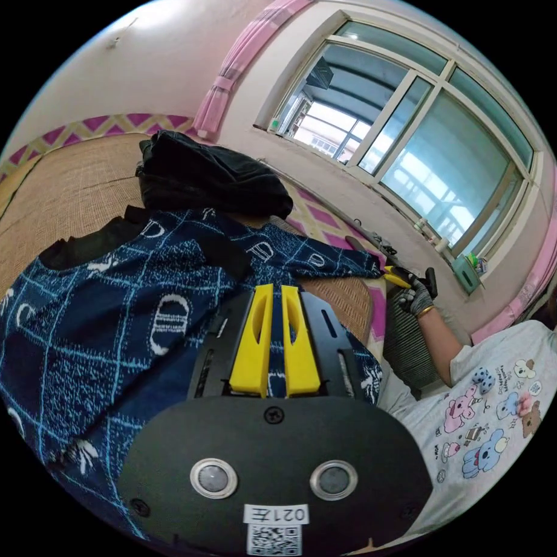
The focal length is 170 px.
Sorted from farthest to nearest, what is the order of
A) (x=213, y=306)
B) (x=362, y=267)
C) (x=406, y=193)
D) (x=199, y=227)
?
1. (x=406, y=193)
2. (x=362, y=267)
3. (x=199, y=227)
4. (x=213, y=306)

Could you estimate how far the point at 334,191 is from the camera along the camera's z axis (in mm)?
1126

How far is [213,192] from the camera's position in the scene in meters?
0.389

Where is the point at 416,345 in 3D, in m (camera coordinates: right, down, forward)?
(1.151, 0.540, 1.061)

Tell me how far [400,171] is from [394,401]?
1456 millimetres

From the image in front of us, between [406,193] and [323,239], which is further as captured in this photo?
[406,193]

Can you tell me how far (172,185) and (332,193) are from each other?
1.119m

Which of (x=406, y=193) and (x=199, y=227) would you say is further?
(x=406, y=193)

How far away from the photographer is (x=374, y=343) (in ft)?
1.201

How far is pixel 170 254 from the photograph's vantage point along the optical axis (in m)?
0.257

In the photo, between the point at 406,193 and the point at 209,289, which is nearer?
the point at 209,289

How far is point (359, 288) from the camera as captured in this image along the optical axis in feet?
1.645

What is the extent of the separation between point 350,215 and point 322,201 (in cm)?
23.4

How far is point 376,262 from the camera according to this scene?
2.360ft

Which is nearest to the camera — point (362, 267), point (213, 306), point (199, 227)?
point (213, 306)

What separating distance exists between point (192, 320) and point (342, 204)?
1.240 m

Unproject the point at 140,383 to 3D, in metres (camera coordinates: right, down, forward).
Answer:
(-0.165, 0.123, 0.137)

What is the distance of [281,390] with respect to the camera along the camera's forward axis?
205mm

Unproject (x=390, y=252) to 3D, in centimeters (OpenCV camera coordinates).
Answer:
(75.7, -18.0, 99.3)

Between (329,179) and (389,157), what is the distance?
52.2 cm

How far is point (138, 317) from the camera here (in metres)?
0.184

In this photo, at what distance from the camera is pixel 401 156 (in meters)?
0.891

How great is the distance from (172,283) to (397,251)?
1337mm
